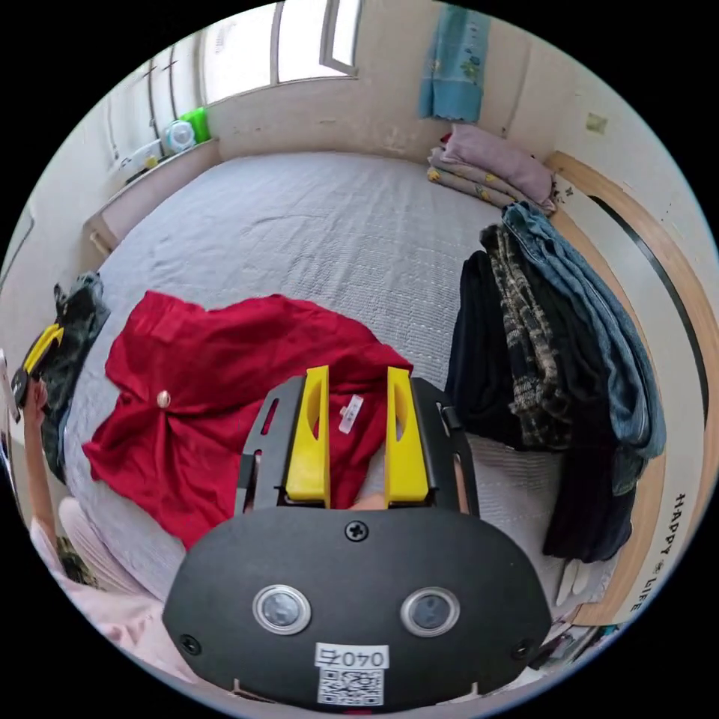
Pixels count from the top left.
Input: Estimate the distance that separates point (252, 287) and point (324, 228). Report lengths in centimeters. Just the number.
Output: 28.2
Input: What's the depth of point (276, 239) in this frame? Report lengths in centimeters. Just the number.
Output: 49.2
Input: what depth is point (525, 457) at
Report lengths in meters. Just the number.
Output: 0.301
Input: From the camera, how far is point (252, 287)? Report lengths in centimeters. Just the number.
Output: 41.4
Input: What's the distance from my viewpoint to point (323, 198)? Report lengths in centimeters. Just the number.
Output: 61.0
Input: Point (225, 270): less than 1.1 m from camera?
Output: yes
